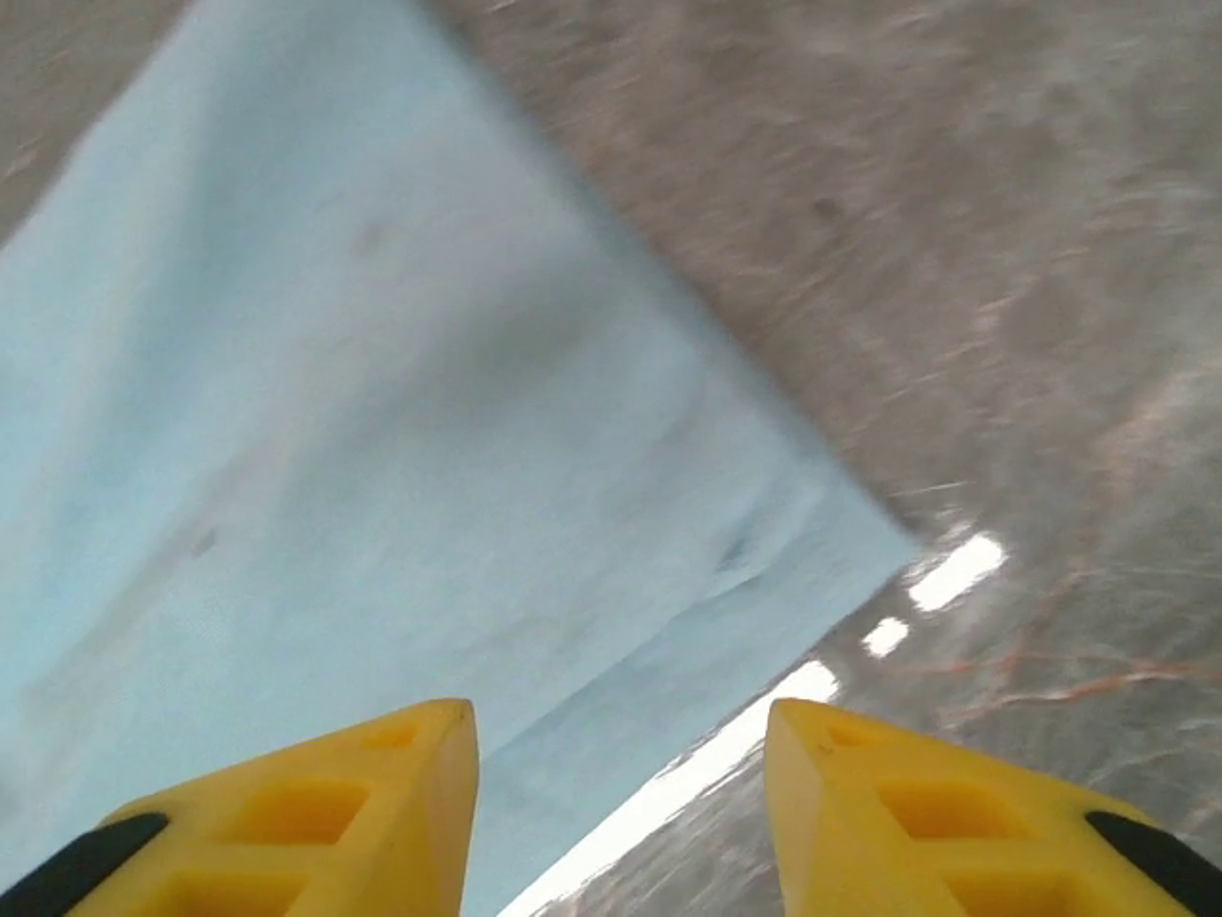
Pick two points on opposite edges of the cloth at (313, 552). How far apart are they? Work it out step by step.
True span ≈ 18.0 cm
Opposite edges: (21, 229), (574, 842)
Apparent span = √((574 - 21)² + (842 - 229)²) = 826 px
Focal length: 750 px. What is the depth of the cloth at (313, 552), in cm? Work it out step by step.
Distance from the camera = focal length · true span / apparent span = 750 · 18.0 / 826 = 16.3 cm
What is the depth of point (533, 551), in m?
0.163
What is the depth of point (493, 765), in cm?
17.2
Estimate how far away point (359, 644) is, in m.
0.167
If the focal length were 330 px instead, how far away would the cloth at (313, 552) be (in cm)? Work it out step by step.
Distance from the camera = focal length · true span / apparent span = 330 · 18.0 / 826 = 7.2 cm
